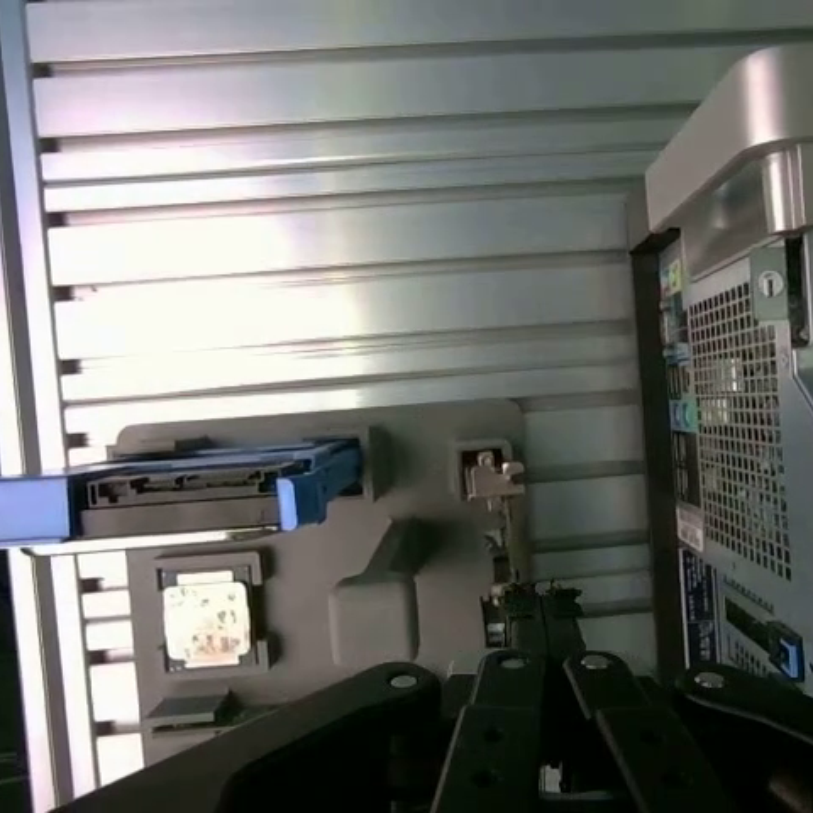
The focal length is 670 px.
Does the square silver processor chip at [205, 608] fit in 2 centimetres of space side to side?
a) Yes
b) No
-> b
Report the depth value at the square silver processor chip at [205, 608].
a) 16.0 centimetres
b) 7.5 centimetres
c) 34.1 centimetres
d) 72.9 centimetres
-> c
